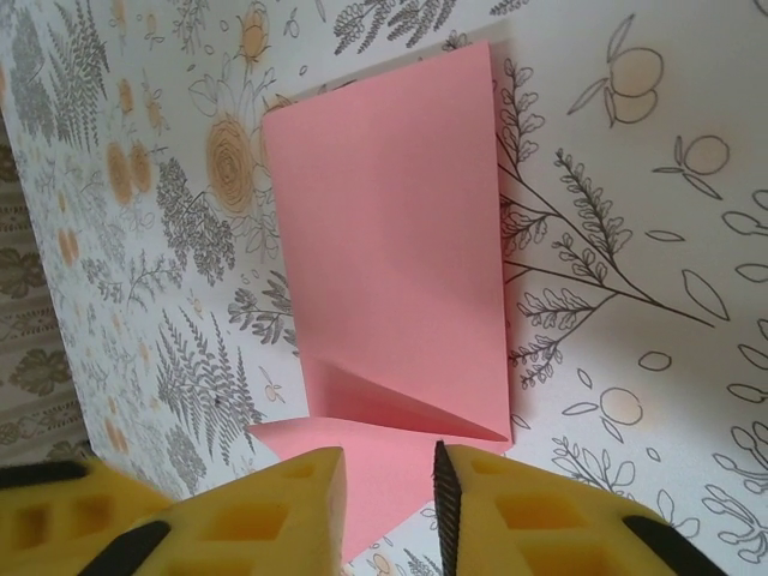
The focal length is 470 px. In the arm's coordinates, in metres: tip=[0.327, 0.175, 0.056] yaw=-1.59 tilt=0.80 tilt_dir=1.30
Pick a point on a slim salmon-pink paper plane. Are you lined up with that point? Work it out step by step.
Slim salmon-pink paper plane: at (382, 162)
Where the gripper would land if lowered straight down: (510, 390)
Offset right in the image ≈ -0.044 m
Offset up in the image ≈ 0.058 m
Image right, in the arm's axes = (cos(yaw), sin(yaw)) = (cos(-1.59), sin(-1.59)) = (-0.019, -1.000)
Image up, in the arm's axes = (-sin(yaw), cos(yaw)) = (1.000, -0.019)
Move = offset right * image right + offset up * image up = -0.044 * (-0.019, -1.000) + 0.058 * (1.000, -0.019) = (0.059, 0.043) m
Goal = tip + move = (0.327, 0.175) + (0.059, 0.043) = (0.386, 0.218) m
Length of the move = sqrt(0.059^2 + 0.043^2) = 0.073 m
Lined up (within 0.02 m)? 0.073 >= 0.02, so no
